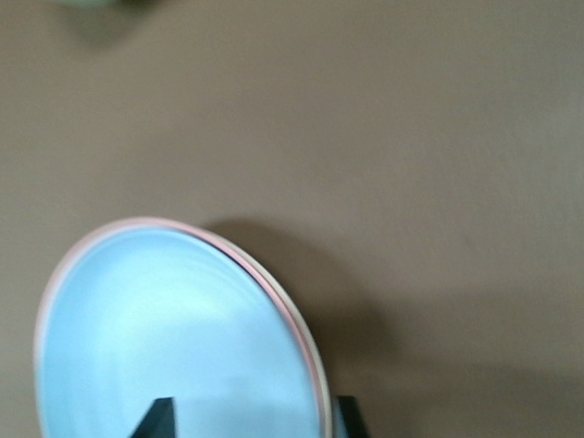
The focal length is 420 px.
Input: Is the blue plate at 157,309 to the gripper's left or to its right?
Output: Left!
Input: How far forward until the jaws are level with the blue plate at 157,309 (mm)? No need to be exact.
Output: Approx. 81 mm.
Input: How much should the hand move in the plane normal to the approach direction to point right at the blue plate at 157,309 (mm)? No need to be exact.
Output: 60 mm to the left, 24 mm up.
